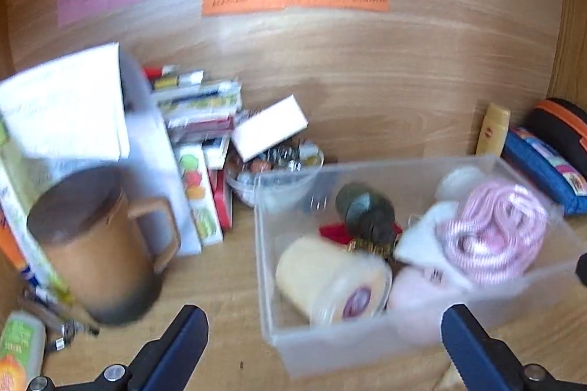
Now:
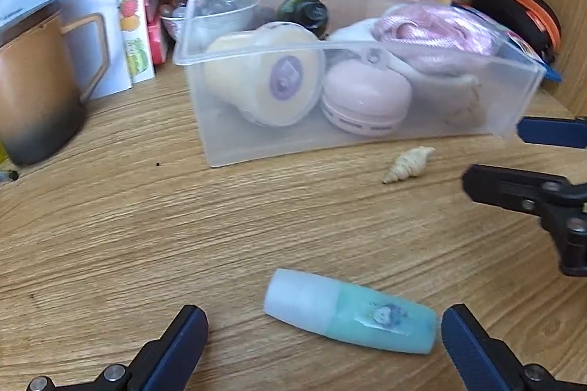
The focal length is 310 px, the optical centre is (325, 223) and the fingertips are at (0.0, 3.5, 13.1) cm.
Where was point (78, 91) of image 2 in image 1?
[152, 265]
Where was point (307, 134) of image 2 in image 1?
[372, 346]
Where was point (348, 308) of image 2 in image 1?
out of view
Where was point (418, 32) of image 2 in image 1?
[479, 247]
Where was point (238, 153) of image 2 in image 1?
[313, 367]
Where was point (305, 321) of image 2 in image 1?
out of view
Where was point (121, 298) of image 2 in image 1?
out of view
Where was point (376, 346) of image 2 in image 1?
out of view
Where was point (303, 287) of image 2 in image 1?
out of view
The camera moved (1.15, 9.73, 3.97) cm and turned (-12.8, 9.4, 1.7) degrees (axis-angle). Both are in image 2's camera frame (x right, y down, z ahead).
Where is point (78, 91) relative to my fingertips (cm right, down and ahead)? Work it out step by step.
Match in image 1: (152, 265)
Lens distortion: too large to triangulate
Depth ≈ 17.4 cm
Right of the camera ≈ -20.0 cm
Down from the camera ≈ -10.7 cm
Offset = (right, down, depth) - fingertips = (-20.0, -10.7, 17.4) - (0.0, 3.5, 13.1) = (-20.0, -14.2, 4.3) cm
Would closing now pinch that exact spot? no
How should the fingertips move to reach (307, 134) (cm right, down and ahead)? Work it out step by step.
Match in image 1: (372, 346)
Lens distortion: too large to triangulate
Depth ≈ 17.8 cm
Right of the camera ≈ -1.1 cm
Down from the camera ≈ -5.3 cm
Offset = (right, down, depth) - fingertips = (-1.1, -5.3, 17.8) - (0.0, 3.5, 13.1) = (-1.1, -8.8, 4.7) cm
Would closing now pinch that exact spot? no
